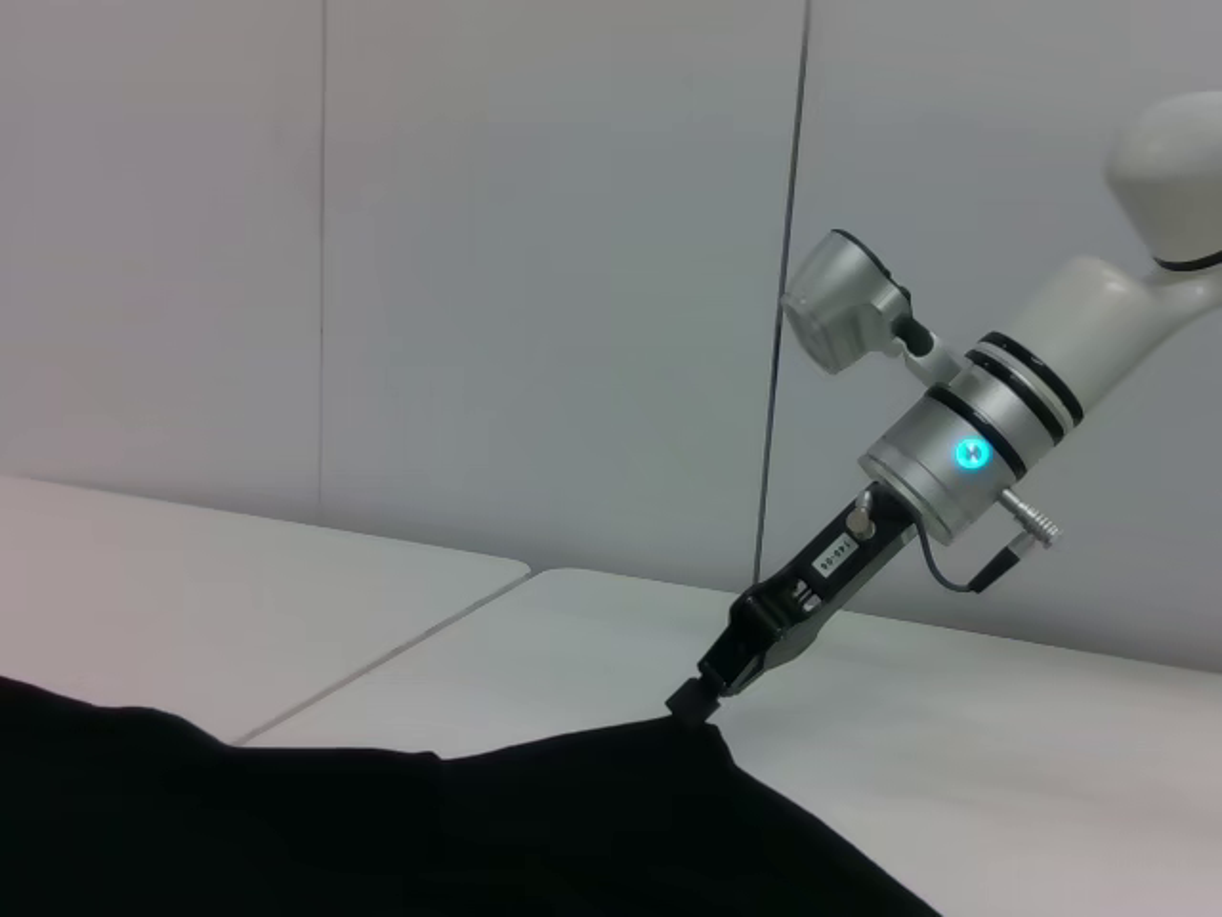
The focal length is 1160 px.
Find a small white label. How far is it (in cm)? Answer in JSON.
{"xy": [842, 549], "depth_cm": 53.2}
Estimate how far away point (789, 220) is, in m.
0.81
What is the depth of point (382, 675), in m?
0.65
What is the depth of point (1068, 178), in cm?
74.6
